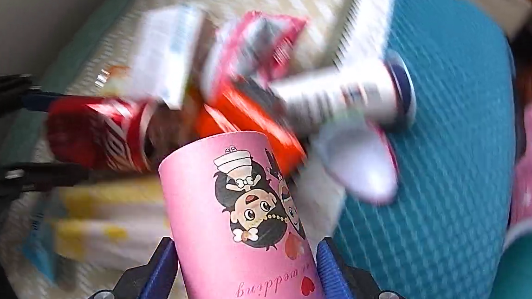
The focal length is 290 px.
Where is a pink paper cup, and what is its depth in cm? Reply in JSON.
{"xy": [248, 244], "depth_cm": 9.9}
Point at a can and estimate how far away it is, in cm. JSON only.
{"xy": [99, 138], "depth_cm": 18.2}
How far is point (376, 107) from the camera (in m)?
0.19
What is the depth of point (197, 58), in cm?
22.8
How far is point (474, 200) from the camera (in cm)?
19.8
